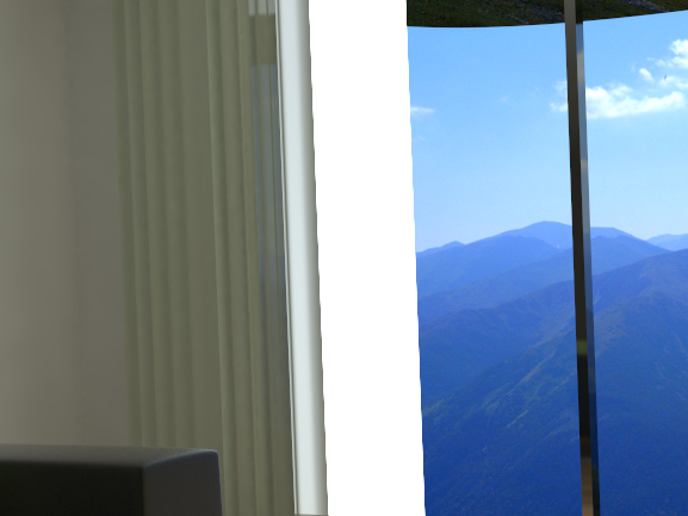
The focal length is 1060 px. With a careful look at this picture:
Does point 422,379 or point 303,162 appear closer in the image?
point 303,162

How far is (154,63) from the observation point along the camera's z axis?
4.79 meters

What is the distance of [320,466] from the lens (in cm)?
430

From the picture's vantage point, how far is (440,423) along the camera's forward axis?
10044mm

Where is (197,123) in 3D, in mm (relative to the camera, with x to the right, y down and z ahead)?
(-620, -571, 4654)

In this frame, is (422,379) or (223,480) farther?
(422,379)

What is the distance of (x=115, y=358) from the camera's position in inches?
196

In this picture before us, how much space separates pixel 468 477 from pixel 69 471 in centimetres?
836

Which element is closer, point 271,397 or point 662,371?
point 271,397

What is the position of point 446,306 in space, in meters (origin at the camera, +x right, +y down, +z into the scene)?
(0.99, 0.47, 10.13)

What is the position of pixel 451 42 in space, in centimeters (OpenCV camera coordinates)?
(104, -207, 1030)

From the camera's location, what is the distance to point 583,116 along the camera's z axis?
4067mm

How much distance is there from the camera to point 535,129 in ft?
33.4

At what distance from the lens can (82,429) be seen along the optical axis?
5065mm

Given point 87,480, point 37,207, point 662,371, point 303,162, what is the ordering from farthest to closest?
point 662,371
point 37,207
point 303,162
point 87,480

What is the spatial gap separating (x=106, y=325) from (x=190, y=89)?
1178 millimetres

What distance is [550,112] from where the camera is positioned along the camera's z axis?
10174 mm

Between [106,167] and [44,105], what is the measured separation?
1.25 ft

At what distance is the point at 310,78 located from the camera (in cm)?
436

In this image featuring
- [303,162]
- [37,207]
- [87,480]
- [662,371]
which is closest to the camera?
[87,480]

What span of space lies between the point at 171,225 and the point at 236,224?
13.0 inches

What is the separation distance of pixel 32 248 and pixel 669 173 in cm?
667

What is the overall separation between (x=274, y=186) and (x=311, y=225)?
0.81ft
